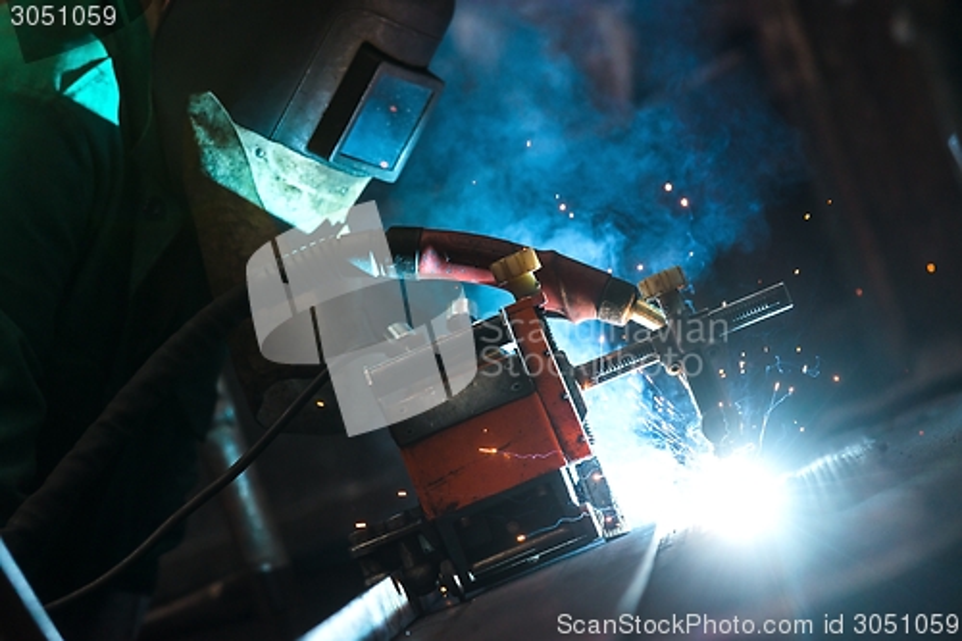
**What does the black welding cable @ <202, 493> measure across, in millimetres? No need to be exact.**
10 millimeters

**Depth estimate for the black welding cable @ <202, 493>, please. Answer in millimetres. No need to be exact.**
854 millimeters

